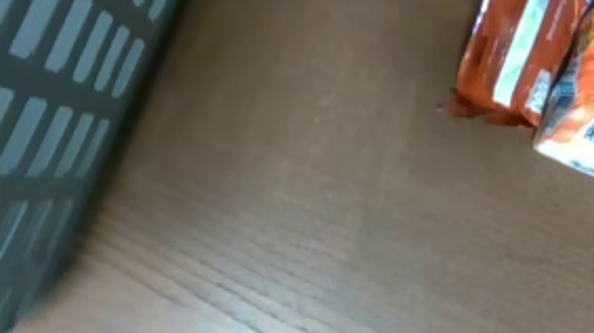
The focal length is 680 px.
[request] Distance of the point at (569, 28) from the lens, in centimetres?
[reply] Approx. 29.4 cm
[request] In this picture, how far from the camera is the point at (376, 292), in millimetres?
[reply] Approx. 329 mm
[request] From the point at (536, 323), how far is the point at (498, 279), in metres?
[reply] Approx. 0.028 m
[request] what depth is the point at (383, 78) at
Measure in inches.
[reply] Approx. 13.2 in
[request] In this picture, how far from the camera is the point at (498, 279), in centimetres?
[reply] Approx. 32.2 cm
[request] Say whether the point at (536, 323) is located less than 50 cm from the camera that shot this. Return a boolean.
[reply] True
